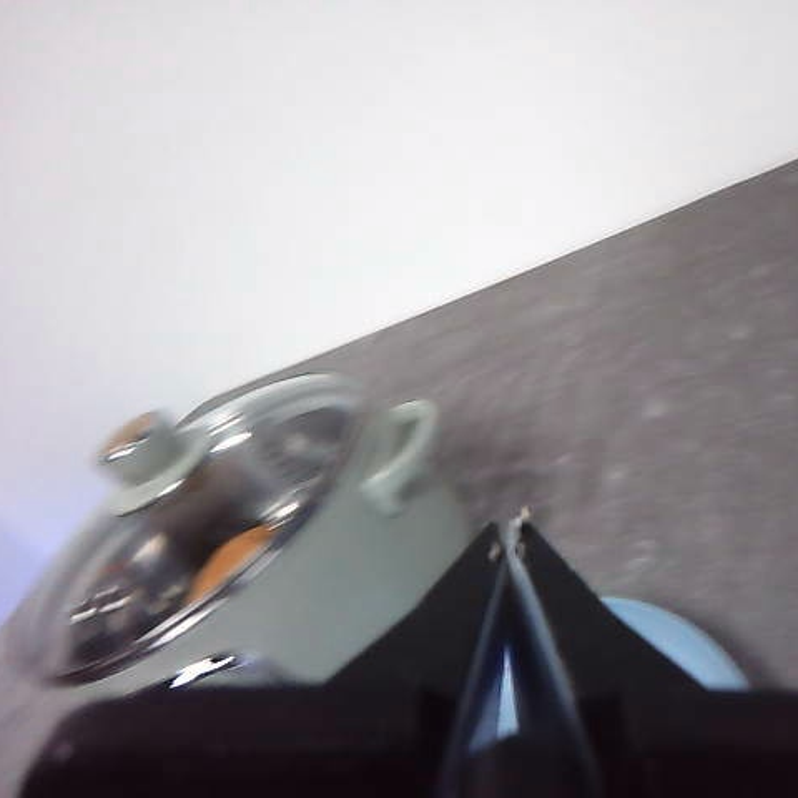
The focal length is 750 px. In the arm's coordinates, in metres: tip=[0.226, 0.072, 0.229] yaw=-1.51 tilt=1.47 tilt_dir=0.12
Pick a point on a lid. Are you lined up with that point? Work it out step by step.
Lid: pixel (226, 506)
Going straight down, the gripper lands: below the picture
Error right in the picture ≈ -0.270 m
Error up in the picture ≈ 0.310 m
Picture right, in the arm's axes = (cos(yaw), sin(yaw)) = (cos(-1.51), sin(-1.51)) = (0.061, -0.998)
Picture up, in the arm's axes = (-sin(yaw), cos(yaw)) = (0.998, 0.061)
Move = error right × picture right + error up × picture up = -0.270 × (0.061, -0.998) + 0.310 × (0.998, 0.061) = (0.293, 0.288) m
Target = tip + move = (0.226, 0.072) + (0.293, 0.288) = (0.519, 0.360) m
Distance to move = √(0.293² + 0.288²) = 0.411 m
Lined up (within 0.02 m)? 0.411 ≥ 0.02, so no
